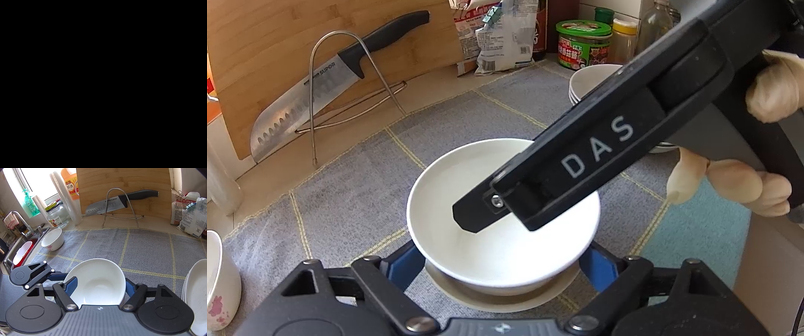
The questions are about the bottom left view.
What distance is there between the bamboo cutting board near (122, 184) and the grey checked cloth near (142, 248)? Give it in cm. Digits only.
21.6
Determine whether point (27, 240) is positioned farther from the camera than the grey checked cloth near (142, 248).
yes
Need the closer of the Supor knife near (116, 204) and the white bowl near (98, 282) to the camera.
white bowl
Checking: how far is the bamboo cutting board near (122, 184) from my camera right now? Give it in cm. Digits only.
24.4
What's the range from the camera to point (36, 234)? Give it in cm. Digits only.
62.1
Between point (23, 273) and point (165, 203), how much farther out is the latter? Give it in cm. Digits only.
8.0
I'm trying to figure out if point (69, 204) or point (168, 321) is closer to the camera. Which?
point (168, 321)
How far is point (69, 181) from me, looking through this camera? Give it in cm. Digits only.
33.8
